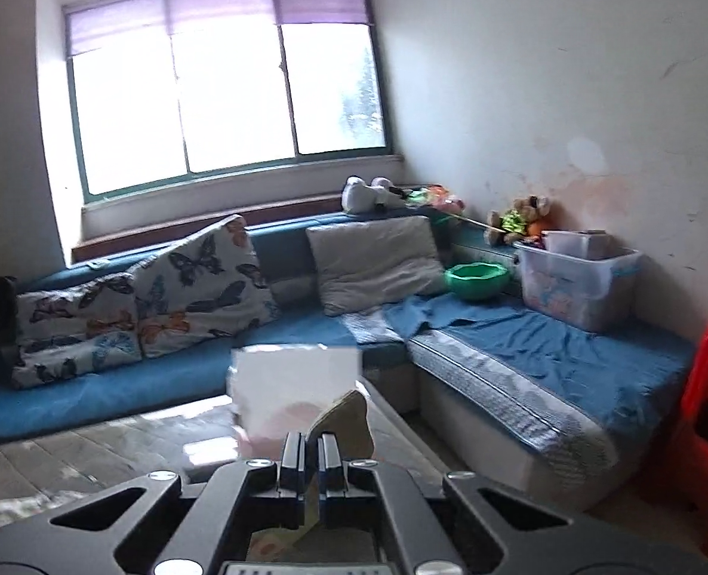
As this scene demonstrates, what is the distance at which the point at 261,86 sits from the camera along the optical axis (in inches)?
103.14

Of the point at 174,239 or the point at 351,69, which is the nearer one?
the point at 174,239

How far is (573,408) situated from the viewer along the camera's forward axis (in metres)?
0.954

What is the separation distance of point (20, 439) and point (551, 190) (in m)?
2.189

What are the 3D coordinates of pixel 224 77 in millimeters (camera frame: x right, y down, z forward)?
(-783, -1353, 2525)

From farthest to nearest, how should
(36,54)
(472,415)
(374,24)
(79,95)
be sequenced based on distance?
(374,24), (79,95), (36,54), (472,415)

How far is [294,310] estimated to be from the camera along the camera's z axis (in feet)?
6.375

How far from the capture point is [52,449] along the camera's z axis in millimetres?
450

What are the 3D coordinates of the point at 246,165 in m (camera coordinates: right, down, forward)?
(-0.661, -0.783, 2.696)

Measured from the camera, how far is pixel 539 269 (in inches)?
59.27

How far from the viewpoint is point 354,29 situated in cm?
273.1

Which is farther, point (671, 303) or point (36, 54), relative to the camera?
point (36, 54)

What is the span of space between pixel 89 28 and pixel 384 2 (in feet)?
6.241

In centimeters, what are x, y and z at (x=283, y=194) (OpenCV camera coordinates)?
(-42.0, -57.6, 267.0)

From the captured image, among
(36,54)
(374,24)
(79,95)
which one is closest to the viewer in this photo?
(36,54)

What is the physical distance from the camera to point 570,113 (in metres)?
1.509

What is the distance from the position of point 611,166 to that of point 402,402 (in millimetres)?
1173

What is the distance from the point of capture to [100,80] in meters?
2.250

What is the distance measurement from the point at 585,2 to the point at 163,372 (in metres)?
2.078

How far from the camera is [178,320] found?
171.1 cm

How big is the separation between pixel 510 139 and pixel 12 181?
2.318 metres

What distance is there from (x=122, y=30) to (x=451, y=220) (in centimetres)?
230.9

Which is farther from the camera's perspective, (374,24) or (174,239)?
(374,24)
